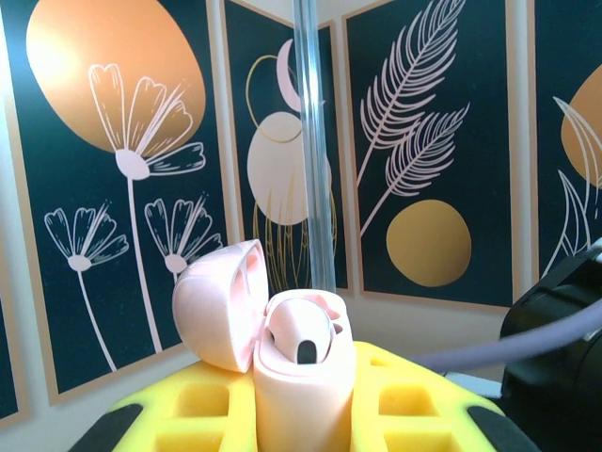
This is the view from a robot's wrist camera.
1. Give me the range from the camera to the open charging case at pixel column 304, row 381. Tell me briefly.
Roughly 6.3cm.
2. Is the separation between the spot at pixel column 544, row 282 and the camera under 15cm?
no
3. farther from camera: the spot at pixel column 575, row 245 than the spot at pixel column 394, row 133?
no
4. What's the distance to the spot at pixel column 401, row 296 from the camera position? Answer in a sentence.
It's about 81.3cm away.
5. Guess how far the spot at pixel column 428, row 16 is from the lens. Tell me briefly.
Maybe 70.6cm.
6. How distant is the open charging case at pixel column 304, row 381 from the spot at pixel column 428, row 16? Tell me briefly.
About 81.2cm.
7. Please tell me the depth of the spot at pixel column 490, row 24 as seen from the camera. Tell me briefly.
Around 64.4cm.
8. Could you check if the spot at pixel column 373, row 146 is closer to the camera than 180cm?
yes
